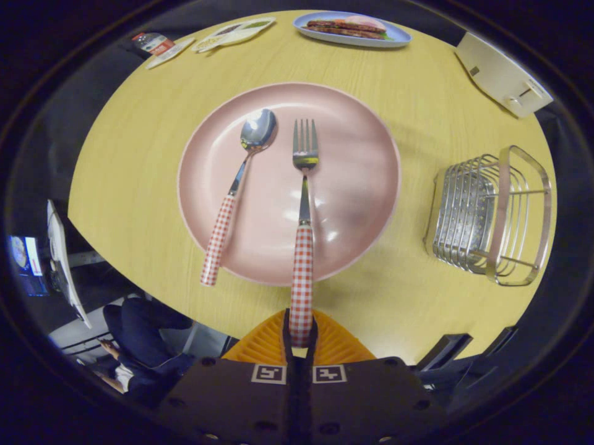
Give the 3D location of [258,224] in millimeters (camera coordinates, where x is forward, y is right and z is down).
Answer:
(187, -37, 2)

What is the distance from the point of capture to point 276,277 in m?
0.17

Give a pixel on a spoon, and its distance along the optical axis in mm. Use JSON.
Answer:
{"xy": [223, 222], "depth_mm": 161}

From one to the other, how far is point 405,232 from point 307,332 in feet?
0.44

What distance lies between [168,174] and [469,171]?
0.31 metres

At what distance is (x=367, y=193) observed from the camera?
0.17m

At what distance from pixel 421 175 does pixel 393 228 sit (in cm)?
6.8

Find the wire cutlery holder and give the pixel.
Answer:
(489, 213)

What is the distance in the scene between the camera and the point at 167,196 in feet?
0.67

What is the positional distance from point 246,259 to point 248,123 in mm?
154

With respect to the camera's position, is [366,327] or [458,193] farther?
[366,327]

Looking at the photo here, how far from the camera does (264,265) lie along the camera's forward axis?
0.18m

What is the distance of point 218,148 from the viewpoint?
18.4 cm

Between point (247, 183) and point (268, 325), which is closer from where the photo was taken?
point (268, 325)

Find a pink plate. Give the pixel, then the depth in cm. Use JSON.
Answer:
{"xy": [357, 185], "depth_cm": 17.0}

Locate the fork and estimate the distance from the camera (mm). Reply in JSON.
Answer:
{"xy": [304, 210], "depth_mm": 153}

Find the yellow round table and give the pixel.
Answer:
(140, 142)

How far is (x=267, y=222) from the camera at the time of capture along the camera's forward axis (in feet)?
0.61

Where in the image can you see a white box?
(501,75)

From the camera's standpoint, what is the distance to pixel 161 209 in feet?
0.68

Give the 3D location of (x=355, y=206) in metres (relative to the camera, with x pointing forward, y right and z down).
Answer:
(0.171, 0.051, -0.016)

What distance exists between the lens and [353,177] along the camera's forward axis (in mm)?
171

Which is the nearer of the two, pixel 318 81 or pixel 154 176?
pixel 318 81
